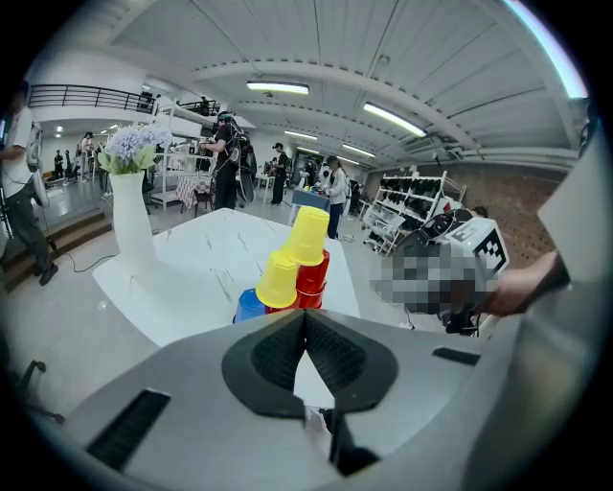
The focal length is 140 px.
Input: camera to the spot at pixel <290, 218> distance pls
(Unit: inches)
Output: about 98.7 in
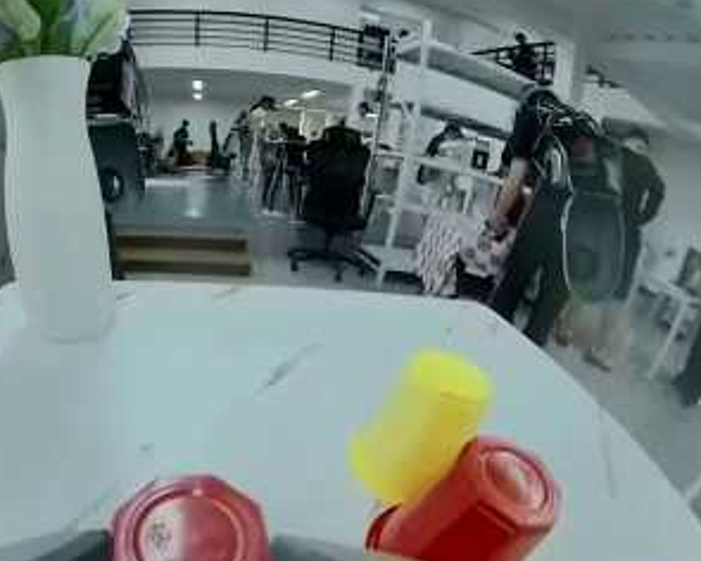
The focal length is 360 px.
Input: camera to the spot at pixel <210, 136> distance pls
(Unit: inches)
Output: about 186.3 in
